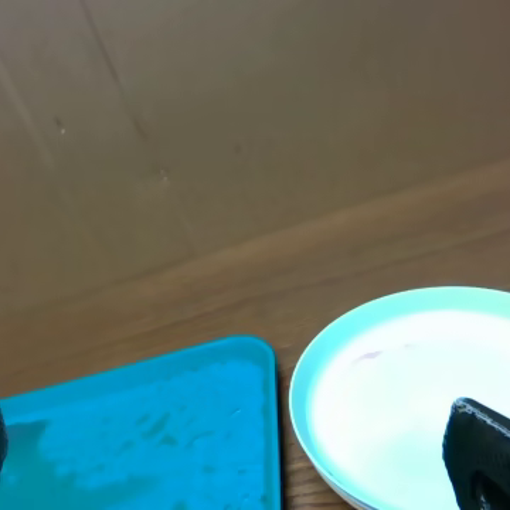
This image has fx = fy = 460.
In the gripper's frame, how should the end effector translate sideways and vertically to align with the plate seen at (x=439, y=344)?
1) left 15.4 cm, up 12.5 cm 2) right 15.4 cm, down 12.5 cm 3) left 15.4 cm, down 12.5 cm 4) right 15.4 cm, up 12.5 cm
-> 2
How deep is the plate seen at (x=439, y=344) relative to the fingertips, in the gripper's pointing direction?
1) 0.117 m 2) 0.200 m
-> 2
